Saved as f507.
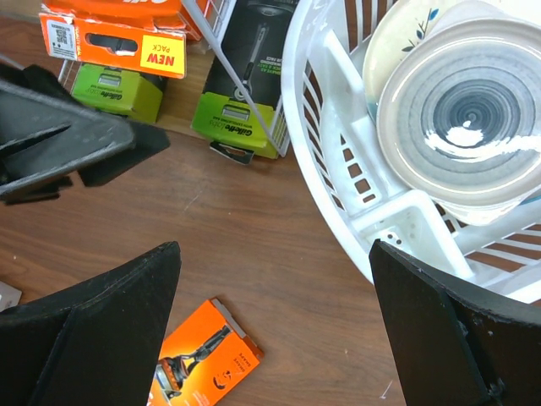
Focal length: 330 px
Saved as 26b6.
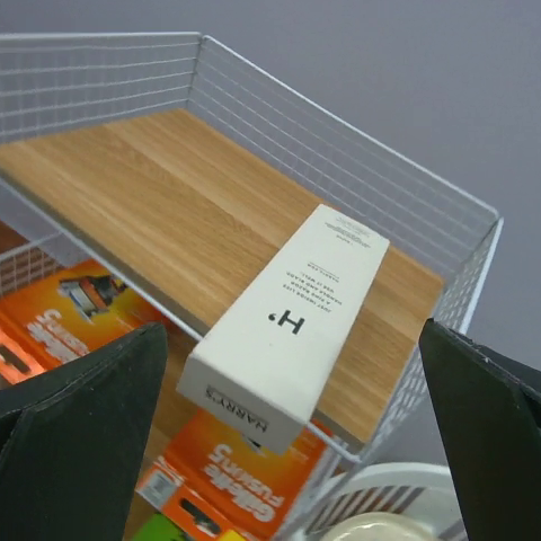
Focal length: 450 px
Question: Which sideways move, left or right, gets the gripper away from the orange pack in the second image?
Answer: right

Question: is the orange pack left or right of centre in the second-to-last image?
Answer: left

